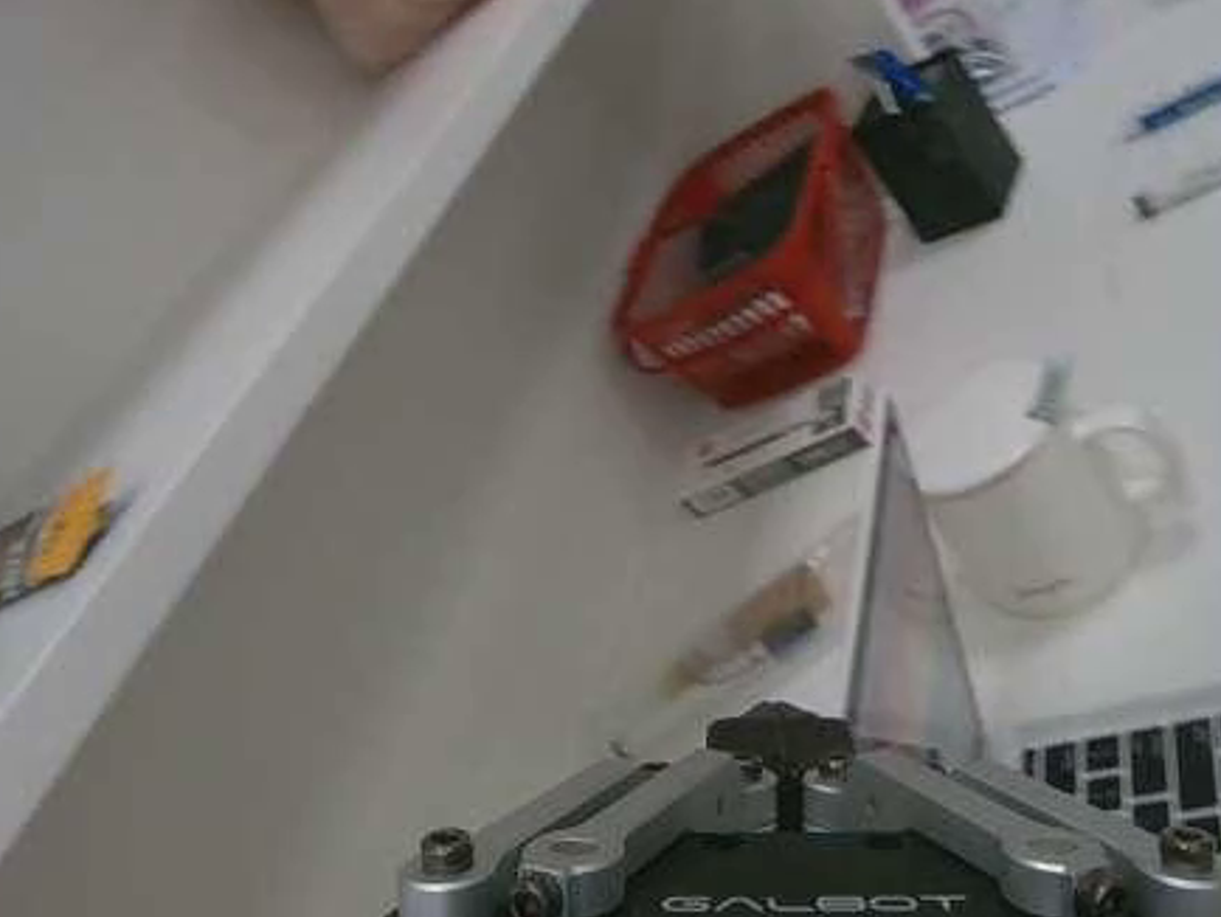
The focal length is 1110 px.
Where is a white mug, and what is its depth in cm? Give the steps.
Location: (1045, 510)
Endpoints: (972, 379), (1121, 580)
Apparent size = √((1121 − 972)² + (580 − 379)²) = 250 px
Actual size ≈ 11.6 cm
Distance from the camera = focal length × actual size ÷ apparent size = 1110 × 11.6 ÷ 250 = 51.5 cm
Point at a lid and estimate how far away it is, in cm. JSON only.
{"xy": [977, 431], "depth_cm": 50.5}
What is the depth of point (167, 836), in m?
0.482
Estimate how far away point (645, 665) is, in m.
0.717
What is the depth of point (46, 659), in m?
0.246
